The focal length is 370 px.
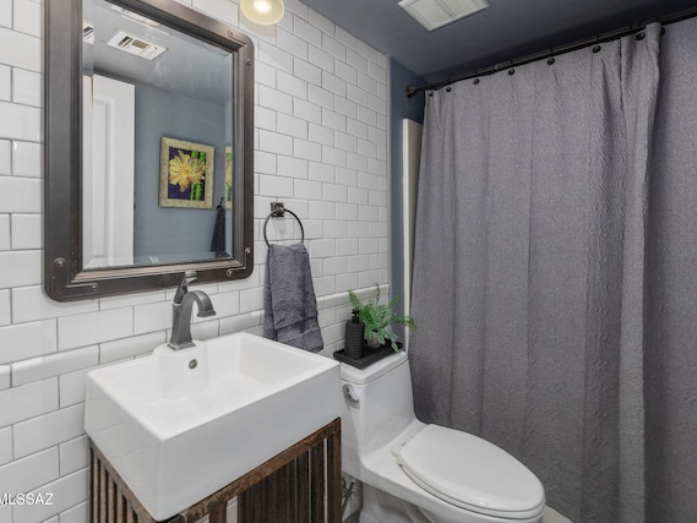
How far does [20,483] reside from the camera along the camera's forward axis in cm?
86

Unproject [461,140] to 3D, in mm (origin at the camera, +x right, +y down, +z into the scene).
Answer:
(576, -623, 1916)

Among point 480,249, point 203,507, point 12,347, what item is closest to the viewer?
point 203,507

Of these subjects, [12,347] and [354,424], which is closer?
[12,347]

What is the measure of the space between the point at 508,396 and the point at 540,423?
0.54 feet

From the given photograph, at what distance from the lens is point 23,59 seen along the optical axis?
2.78 ft

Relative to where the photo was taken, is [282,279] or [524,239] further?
[524,239]

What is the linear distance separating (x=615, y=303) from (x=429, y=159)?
1092 millimetres

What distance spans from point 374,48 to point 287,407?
1750 mm

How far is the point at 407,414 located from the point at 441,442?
192 mm

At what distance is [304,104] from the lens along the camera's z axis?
151 centimetres

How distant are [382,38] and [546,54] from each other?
0.73 m

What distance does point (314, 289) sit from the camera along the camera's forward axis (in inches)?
60.6

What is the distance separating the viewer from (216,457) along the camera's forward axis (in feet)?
2.38

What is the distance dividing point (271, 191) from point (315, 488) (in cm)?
99

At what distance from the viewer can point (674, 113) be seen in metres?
1.41

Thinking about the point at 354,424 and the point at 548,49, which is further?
the point at 548,49

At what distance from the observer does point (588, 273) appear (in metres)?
1.56

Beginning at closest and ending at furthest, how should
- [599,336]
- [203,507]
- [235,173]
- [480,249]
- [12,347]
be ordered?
[203,507] < [12,347] < [235,173] < [599,336] < [480,249]

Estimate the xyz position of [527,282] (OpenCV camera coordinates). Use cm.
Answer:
(82, 10, 172)

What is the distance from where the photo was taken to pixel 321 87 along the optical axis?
1590mm

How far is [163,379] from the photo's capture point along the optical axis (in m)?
1.02

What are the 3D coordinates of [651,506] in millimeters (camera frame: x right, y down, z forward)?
(1175, 953, 1473)
